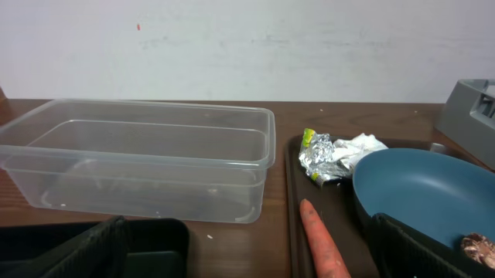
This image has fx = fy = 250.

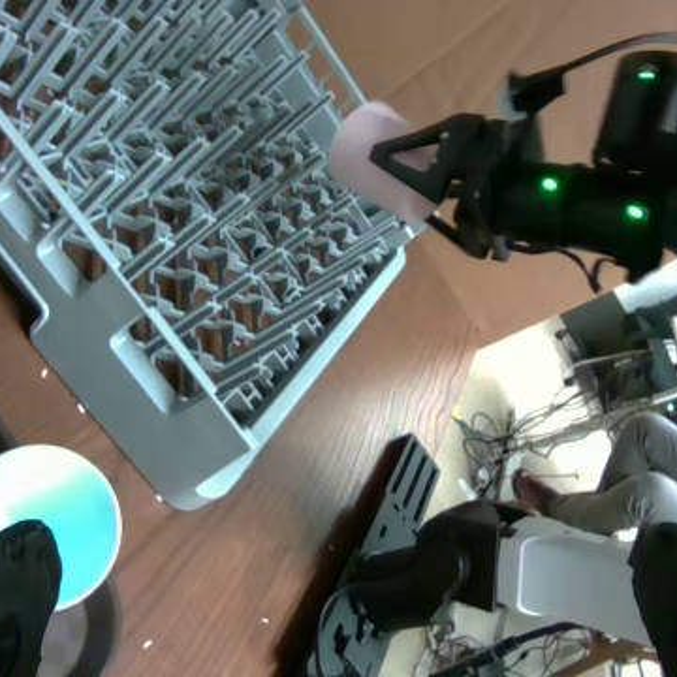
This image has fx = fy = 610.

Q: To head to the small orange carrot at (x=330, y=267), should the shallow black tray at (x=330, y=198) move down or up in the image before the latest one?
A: Down
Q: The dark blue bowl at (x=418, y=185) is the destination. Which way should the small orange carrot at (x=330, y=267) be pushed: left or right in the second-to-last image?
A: Right
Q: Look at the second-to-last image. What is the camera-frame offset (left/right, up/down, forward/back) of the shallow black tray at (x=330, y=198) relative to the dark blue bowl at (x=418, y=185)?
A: 12.9cm left, then 1.4cm down, then 1.1cm back
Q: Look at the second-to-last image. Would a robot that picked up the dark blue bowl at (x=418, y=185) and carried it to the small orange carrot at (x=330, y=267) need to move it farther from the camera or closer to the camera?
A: Closer
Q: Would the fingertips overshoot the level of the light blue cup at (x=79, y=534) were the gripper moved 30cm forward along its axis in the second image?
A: Yes
